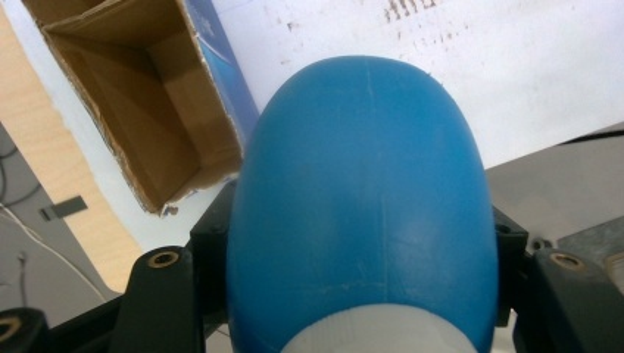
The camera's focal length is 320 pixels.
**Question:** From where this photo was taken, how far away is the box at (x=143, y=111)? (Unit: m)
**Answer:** 0.313 meters

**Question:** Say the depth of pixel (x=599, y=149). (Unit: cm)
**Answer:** 113.4 centimeters

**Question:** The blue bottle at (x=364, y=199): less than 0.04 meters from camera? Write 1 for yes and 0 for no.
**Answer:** 0

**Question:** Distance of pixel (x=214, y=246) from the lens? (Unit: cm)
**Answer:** 7.9 centimeters

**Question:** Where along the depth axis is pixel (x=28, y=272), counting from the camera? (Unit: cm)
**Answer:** 121.0 centimeters

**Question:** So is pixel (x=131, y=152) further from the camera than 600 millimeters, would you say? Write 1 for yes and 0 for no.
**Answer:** 0

